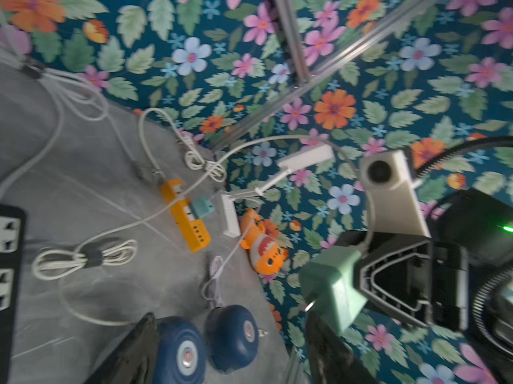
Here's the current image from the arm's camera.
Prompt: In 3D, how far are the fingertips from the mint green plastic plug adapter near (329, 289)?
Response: Estimated at 72 millimeters.

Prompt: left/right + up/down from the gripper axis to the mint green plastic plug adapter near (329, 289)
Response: Shift 59 millimeters to the right and 22 millimeters down.

